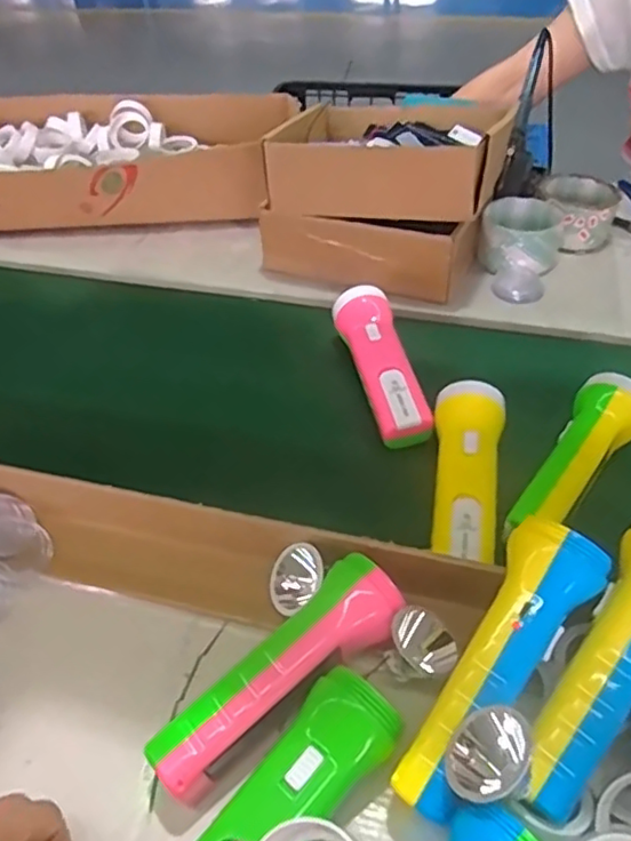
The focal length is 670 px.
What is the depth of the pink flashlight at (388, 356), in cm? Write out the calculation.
Edge pixels: (350, 287), (412, 445)
Real size ≈ 14.6 cm
Apparent size = √((412 - 350)² + (445 - 287)²) = 170 px
Distance from the camera = focal length · real size / apparent size = 670 · 14.6 / 170 = 57.5 cm
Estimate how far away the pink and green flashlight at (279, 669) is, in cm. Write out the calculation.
Edge pixels: (164, 789), (388, 576)
Real size ≈ 17.4 cm
Apparent size = √((388 - 164)² + (789 - 576)²) = 309 px
Distance from the camera = focal length · real size / apparent size = 670 · 17.4 / 309 = 37.7 cm
